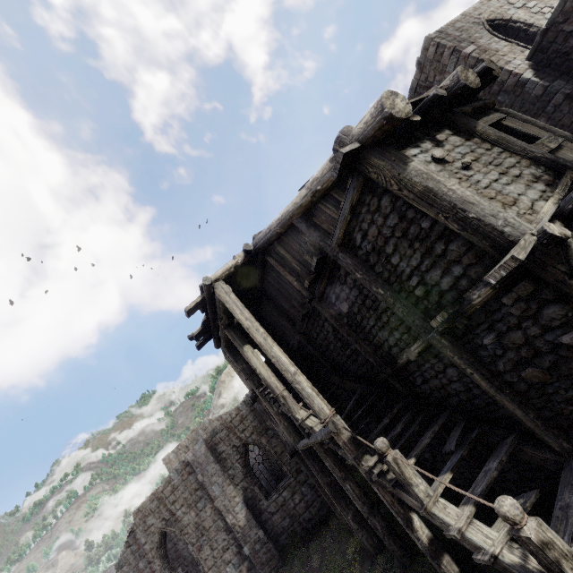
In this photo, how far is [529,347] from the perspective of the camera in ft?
14.6

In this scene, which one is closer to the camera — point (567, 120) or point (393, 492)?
point (393, 492)

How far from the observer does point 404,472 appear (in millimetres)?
5270

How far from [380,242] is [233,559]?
18894 mm

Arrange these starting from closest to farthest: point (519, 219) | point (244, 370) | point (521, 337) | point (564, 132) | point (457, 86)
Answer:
1. point (519, 219)
2. point (521, 337)
3. point (457, 86)
4. point (564, 132)
5. point (244, 370)

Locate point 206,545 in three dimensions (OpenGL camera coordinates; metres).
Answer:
(-4.43, -14.34, -15.85)

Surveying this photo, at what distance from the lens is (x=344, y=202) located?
19.6ft

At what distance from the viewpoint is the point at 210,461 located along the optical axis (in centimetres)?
1678

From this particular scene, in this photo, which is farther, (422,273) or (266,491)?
(266,491)

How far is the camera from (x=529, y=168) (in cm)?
512

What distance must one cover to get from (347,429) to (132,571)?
62.3ft

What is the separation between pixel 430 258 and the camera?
5.08m

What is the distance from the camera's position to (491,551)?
4.10 meters

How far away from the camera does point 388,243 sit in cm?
565

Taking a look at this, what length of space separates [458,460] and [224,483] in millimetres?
15033

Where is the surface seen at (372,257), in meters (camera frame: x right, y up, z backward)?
(1.86, 0.63, -6.17)

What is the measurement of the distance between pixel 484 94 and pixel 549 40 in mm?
2578

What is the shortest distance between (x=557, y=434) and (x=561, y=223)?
347cm

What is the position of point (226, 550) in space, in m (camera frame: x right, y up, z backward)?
(-3.29, -14.35, -15.59)

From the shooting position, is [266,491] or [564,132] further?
[266,491]

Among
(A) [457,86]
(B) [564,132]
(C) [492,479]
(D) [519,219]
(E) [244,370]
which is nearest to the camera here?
(D) [519,219]

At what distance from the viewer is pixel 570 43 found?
1170cm

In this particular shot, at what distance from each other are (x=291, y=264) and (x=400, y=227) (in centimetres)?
429
